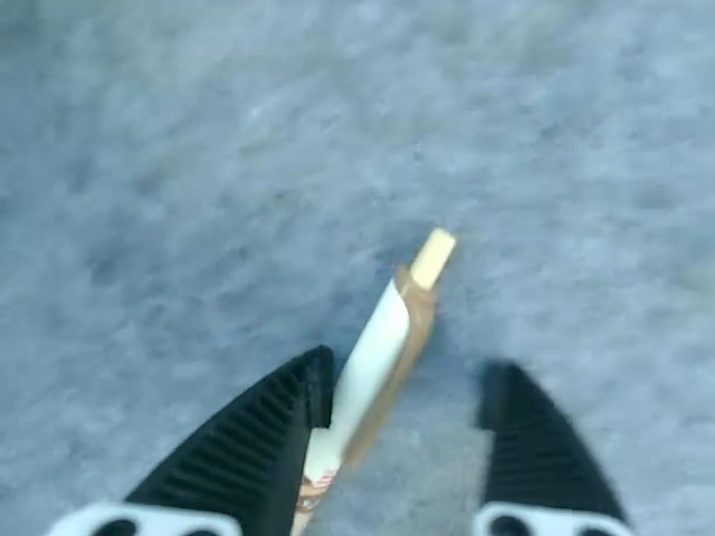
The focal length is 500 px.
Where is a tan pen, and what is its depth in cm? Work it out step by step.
Pixel: (382, 336)
Opposite edges: (343, 369), (395, 397)
Span in the image = sqrt((395 - 343)**2 + (397 - 369)**2) = 59 px
Real span ~ 1.4 cm
Distance = focal length * real span / span in the image = 500 * 1.4 / 59 = 11.9 cm
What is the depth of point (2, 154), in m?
0.106
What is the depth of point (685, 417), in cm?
12.2
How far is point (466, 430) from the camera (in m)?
0.128
